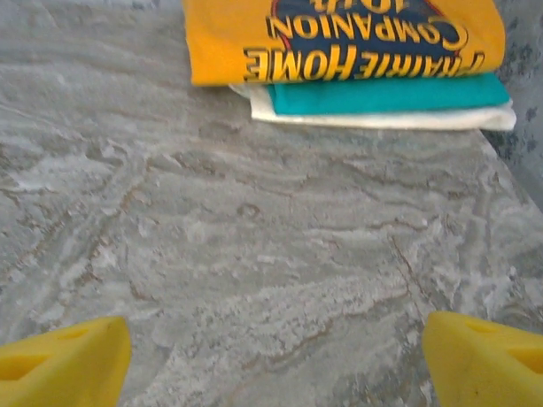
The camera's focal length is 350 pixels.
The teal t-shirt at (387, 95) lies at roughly 28.4 cm from the camera.
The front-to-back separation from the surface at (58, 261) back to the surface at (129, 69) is 11.2 cm.
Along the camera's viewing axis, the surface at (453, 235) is 23.9 cm out.
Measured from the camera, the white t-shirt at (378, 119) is 29.1 cm away.
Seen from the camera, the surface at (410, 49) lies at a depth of 27.1 cm.
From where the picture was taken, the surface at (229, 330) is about 17.5 cm away.
